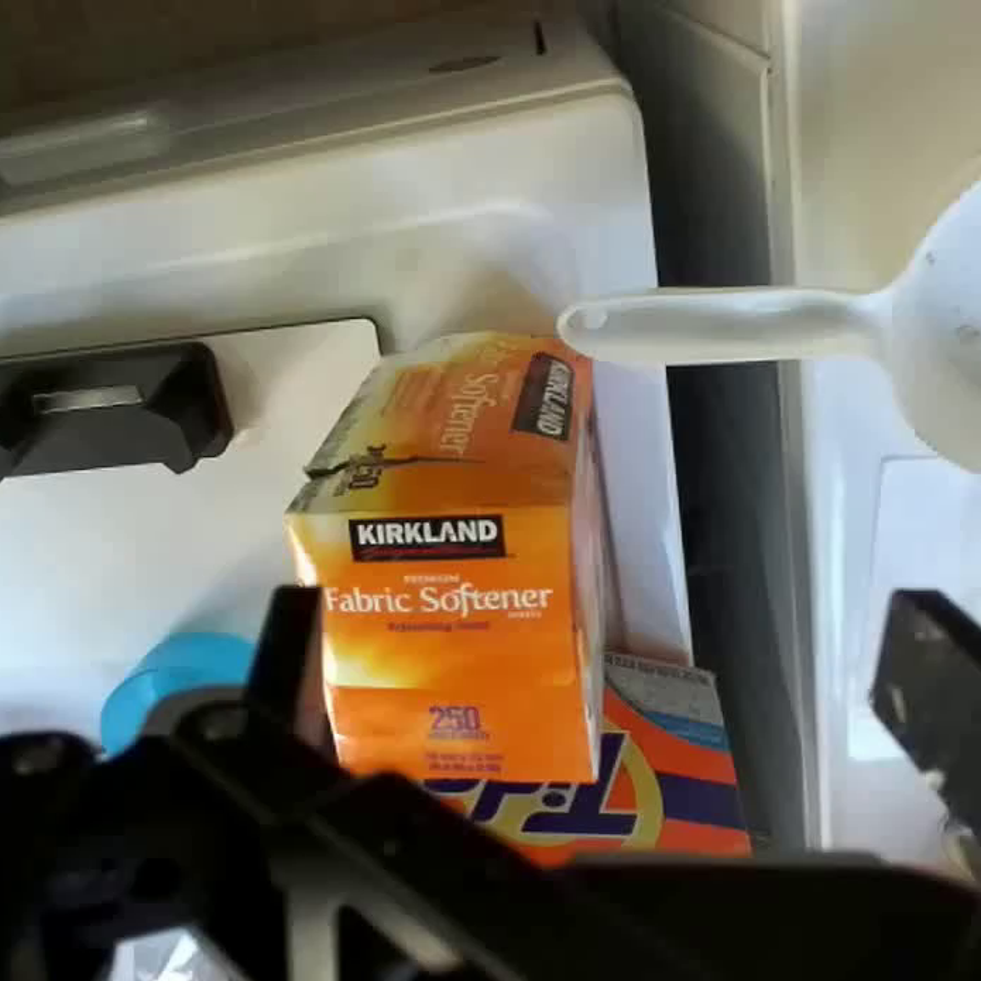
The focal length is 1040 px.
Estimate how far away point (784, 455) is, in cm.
55.3
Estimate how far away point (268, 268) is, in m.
0.513
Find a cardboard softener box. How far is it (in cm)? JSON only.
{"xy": [452, 569], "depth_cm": 37.4}
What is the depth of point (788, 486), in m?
0.558
